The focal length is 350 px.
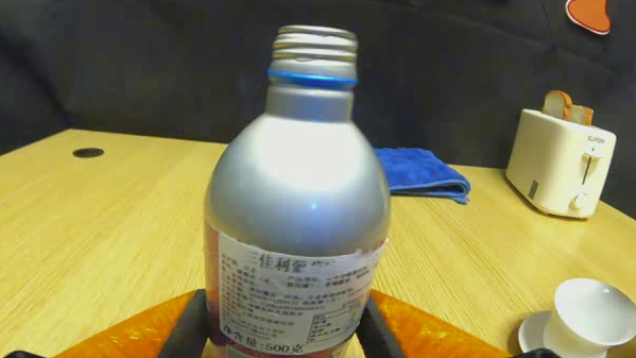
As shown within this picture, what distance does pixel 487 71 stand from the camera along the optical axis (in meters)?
0.559

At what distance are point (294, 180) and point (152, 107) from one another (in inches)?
22.54

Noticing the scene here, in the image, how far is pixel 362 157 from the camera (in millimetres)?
101

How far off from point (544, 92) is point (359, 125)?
16.82 inches

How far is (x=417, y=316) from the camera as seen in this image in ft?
0.406

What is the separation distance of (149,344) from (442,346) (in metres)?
0.100

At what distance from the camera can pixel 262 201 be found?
3.56 inches

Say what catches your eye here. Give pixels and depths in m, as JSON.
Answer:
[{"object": "bottle", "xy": [296, 222], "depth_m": 0.089}]

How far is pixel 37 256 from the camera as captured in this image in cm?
22.6

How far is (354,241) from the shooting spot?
0.311ft

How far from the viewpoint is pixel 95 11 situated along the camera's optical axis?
1.471ft

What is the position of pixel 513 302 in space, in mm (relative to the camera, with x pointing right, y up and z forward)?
(195, -140, 275)

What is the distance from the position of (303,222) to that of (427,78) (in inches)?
22.36

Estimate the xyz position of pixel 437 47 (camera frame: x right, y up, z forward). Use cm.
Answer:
(22.4, 26.2, 54.5)

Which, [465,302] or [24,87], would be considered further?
[24,87]

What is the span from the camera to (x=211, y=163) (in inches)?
20.52

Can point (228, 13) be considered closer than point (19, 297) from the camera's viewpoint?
No

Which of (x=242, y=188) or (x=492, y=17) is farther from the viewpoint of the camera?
(x=492, y=17)
